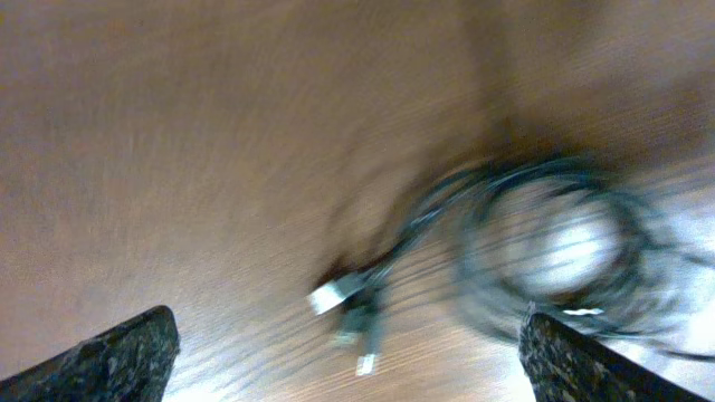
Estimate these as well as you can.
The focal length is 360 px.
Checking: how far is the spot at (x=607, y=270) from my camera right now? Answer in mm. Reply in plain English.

The distance between the lens and the spot at (x=607, y=270) is 203 millimetres.

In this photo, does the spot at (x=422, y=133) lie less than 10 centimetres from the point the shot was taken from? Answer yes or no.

No

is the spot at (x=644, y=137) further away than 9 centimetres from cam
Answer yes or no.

Yes

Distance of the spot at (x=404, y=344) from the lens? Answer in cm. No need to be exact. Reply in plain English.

The spot at (x=404, y=344) sits 20 centimetres from the camera.

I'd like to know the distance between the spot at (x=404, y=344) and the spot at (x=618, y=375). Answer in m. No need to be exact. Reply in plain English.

Going straight from the spot at (x=404, y=344) to the spot at (x=618, y=375) covers 0.15 metres.

